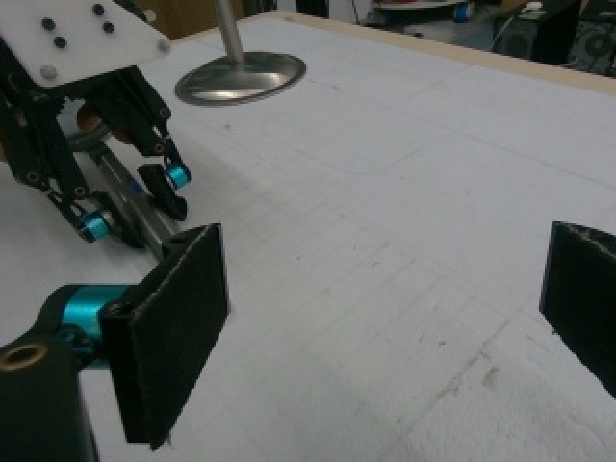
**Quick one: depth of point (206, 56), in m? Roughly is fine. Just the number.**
0.56

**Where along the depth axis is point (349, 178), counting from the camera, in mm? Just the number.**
297

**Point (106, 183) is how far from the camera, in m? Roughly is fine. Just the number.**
0.33

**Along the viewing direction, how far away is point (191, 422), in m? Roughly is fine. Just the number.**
0.18

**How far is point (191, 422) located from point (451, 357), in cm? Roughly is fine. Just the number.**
11

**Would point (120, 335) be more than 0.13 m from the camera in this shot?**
Nope

